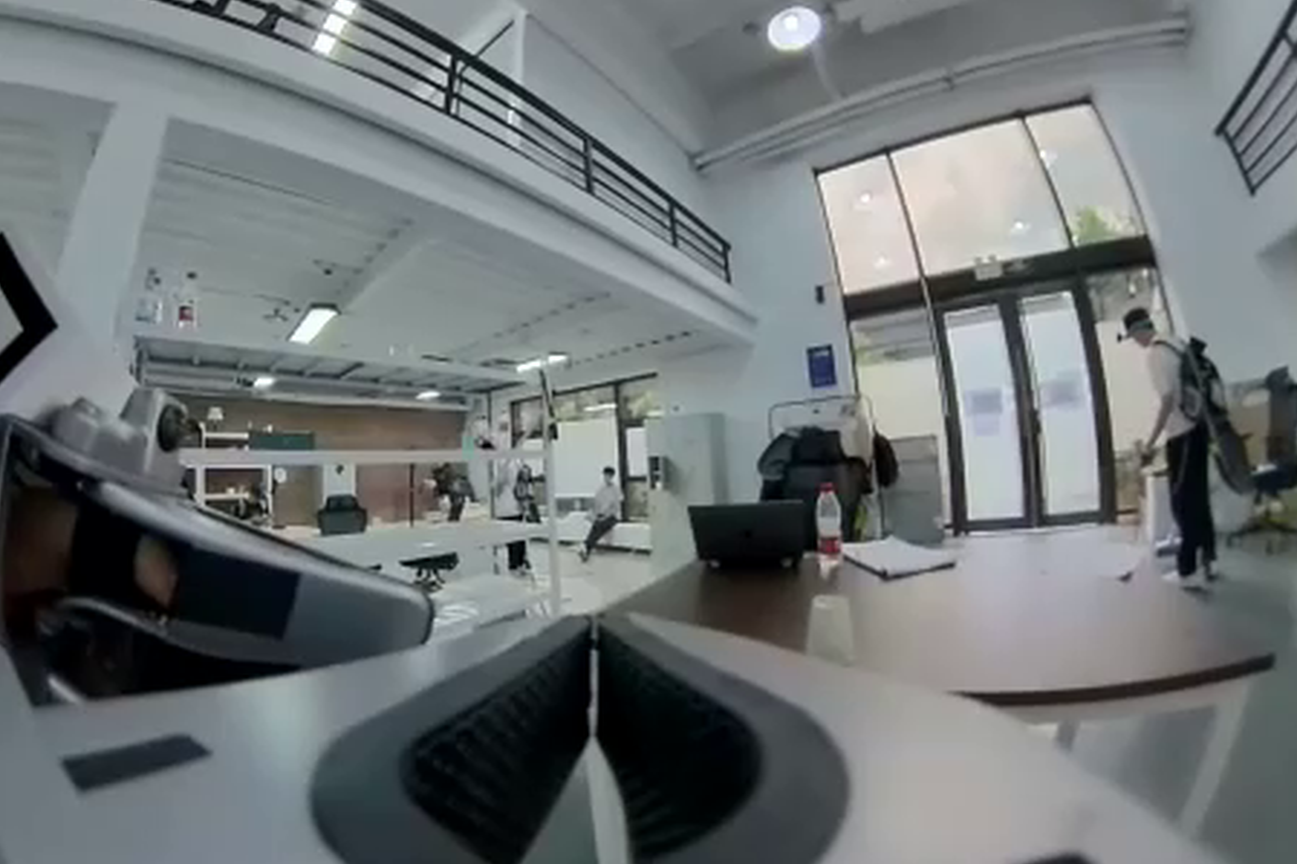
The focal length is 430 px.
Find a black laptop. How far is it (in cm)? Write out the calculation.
Position in the image: (740, 536)
Edges: (694, 534), (807, 534)
Size in the image = 807 - 694 = 113 px
Real size ~ 30.3 cm
Depth = focal length * real size / size in the image = 430 * 30.3 / 113 = 115.3 cm
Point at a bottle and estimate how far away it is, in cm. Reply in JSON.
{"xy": [830, 501], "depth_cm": 108.7}
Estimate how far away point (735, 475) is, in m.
4.785
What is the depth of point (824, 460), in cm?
207.7
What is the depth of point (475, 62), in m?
2.354
